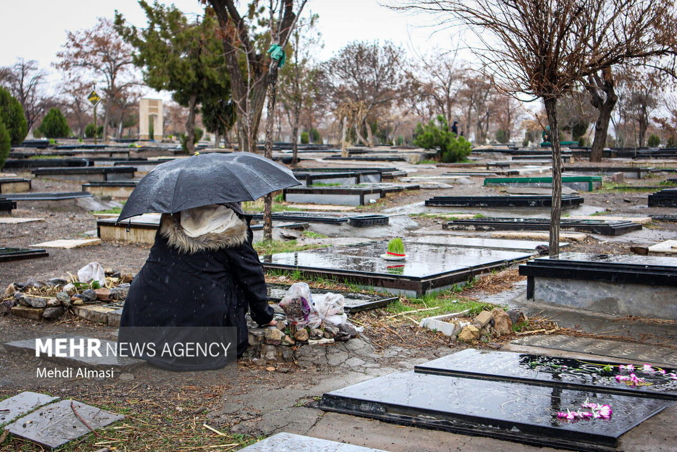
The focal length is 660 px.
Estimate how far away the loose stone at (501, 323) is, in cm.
518.4
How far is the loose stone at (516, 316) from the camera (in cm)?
531.6
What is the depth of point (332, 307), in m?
5.051
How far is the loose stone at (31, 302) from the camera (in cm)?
581.2
